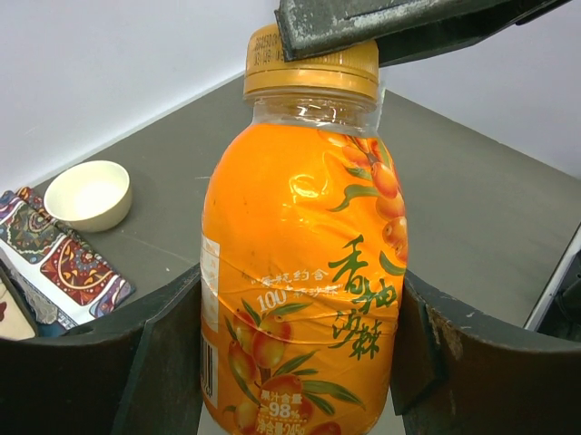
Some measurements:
Query: Report the depth value at the surface at (139,122).
Options: 0.334 m | 0.703 m
Result: 0.703 m
Query: What distance is there between the surface at (265,167) and the surface at (472,51)?
Options: 1.369 m | 5.328 m | 0.694 m | 2.701 m
Result: 0.694 m
Query: From where this photo was taken, how far away is the surface at (74,41)?
Options: 0.275 m | 0.137 m | 1.115 m | 0.554 m
Result: 0.554 m
Query: how far is the surface at (73,412) from the surface at (74,41) in real life
Options: 0.665 m | 0.362 m
Result: 0.665 m
Query: How far away does the surface at (265,167) sit from the point where this was shot?
Options: 0.087 m | 0.168 m
Result: 0.087 m
